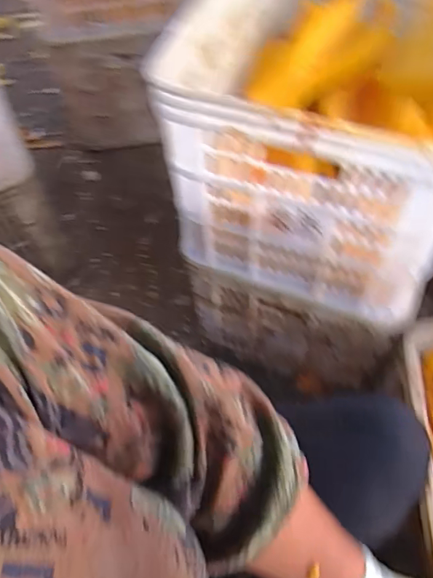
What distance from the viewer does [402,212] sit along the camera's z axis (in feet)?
1.647

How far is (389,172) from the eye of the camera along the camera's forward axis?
0.457 m

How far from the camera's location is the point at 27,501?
18.2cm

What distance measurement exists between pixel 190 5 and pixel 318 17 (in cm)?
27.8

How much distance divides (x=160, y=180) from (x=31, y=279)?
1.014 m

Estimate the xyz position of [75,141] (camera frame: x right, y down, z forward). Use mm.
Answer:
(-366, -379, 1314)

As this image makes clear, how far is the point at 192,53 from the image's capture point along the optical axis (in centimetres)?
57.7

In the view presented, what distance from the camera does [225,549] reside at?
31.4 centimetres

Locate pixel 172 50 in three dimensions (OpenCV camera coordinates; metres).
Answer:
(-0.044, -0.258, 0.549)

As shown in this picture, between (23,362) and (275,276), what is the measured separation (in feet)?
1.710

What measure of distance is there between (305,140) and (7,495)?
0.407 m

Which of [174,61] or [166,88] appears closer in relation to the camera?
[166,88]

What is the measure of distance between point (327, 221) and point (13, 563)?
1.561 feet

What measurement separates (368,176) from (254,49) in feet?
1.332

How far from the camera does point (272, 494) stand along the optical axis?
1.037 ft

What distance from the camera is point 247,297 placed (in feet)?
2.476

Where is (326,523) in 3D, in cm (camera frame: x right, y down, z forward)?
(9.0, 19.0, 35.8)

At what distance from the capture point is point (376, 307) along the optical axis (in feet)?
2.127

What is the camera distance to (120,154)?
4.223 feet
